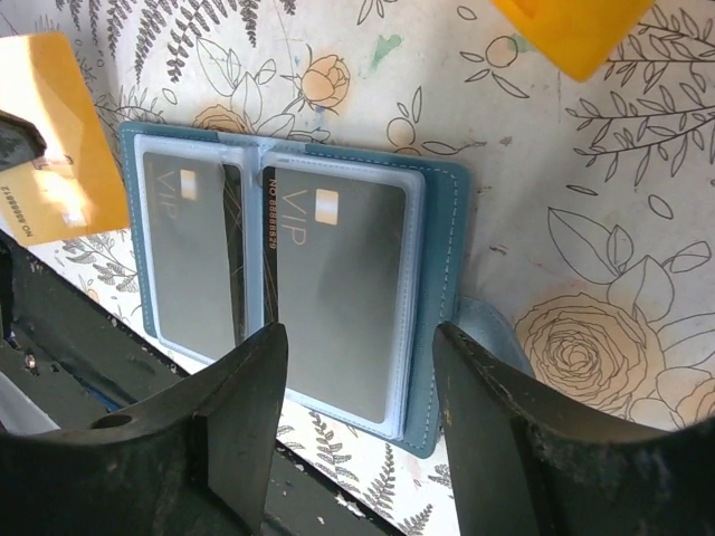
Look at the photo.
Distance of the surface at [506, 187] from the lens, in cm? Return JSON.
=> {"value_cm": 13.8}
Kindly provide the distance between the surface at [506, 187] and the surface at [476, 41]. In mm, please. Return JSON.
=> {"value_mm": 40}
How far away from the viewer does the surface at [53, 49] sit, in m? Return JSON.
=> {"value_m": 0.189}
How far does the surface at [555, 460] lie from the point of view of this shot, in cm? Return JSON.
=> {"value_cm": 5.3}
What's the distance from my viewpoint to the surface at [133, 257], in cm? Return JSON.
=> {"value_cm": 24.2}
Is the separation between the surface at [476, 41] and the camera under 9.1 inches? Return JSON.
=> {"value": true}
